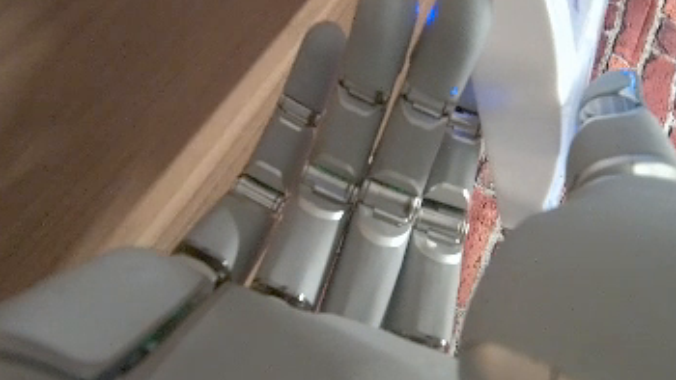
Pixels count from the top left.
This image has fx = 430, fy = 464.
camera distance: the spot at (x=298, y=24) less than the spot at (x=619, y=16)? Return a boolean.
True
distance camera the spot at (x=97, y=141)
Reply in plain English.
Somewhere near 166 mm.
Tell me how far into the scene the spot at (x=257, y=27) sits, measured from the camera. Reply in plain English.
Roughly 233 mm.
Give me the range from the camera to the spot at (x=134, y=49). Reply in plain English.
Approximately 165 mm.
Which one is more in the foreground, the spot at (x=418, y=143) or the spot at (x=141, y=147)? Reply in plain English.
The spot at (x=418, y=143).
